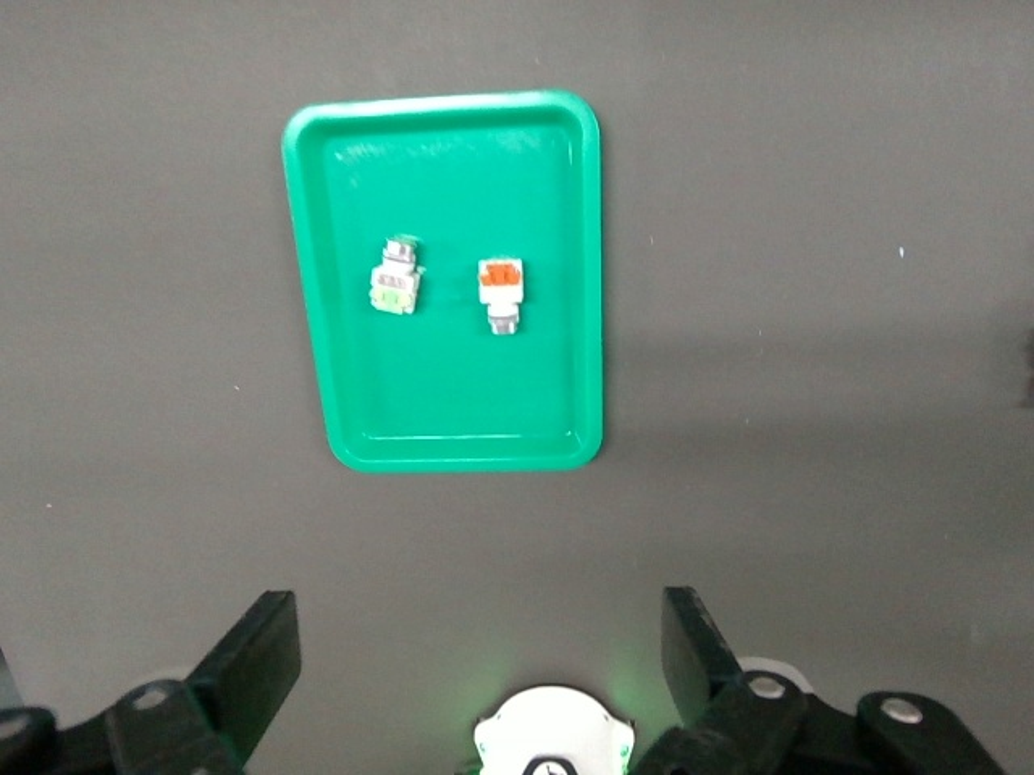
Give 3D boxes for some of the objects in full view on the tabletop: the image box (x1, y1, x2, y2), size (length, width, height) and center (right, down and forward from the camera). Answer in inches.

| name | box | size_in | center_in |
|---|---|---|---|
| green plastic tray | [283, 90, 603, 471] | [13.1, 10.4, 1.2] | [-2.2, -3.2, 22.4] |

